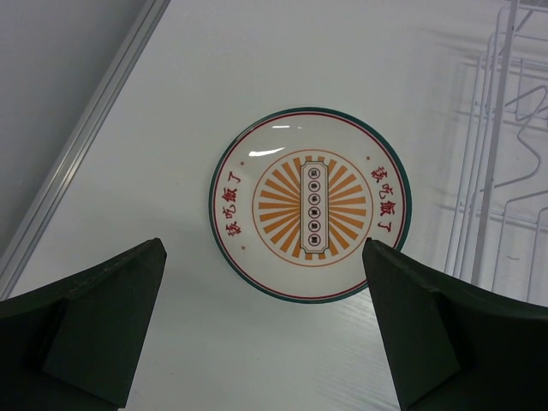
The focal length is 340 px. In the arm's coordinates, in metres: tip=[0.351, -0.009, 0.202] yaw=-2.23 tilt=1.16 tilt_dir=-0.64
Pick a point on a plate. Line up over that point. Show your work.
Plate: pixel (309, 183)
Going straight down, the gripper lands at: (276, 278)
Error right in the picture ~ 0.037 m
Error up in the picture ~ 0.098 m
Picture right, in the arm's axes = (cos(yaw), sin(yaw)) = (cos(-2.23), sin(-2.23)) = (-0.612, -0.790)
Picture up, in the arm's axes = (-sin(yaw), cos(yaw)) = (0.790, -0.612)
Move = error right * picture right + error up * picture up = 0.037 * (-0.612, -0.790) + 0.098 * (0.790, -0.612) = (0.055, -0.089) m
Target = tip + move = (0.351, -0.009) + (0.055, -0.089) = (0.406, -0.098) m
Distance to move = sqrt(0.055**2 + (-0.089)**2) = 0.105 m
Lined up before moving (within 0.02 m)? 0.105 >= 0.02, so no
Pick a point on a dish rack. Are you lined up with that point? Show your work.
Dish rack: pixel (497, 252)
Going straight down, the gripper lands at: (276, 278)
Error right in the picture ~ 0.220 m
Error up in the picture ~ 0.023 m
Picture right, in the arm's axes = (cos(yaw), sin(yaw)) = (cos(-2.23), sin(-2.23)) = (-0.612, -0.790)
Picture up, in the arm's axes = (-sin(yaw), cos(yaw)) = (0.790, -0.612)
Move = error right * picture right + error up * picture up = 0.220 * (-0.612, -0.790) + 0.023 * (0.790, -0.612) = (-0.116, -0.188) m
Target = tip + move = (0.351, -0.009) + (-0.116, -0.188) = (0.235, -0.197) m
Distance to move = sqrt((-0.116)**2 + (-0.188)**2) = 0.221 m
Lined up (within 0.02 m)? 0.221 >= 0.02, so no
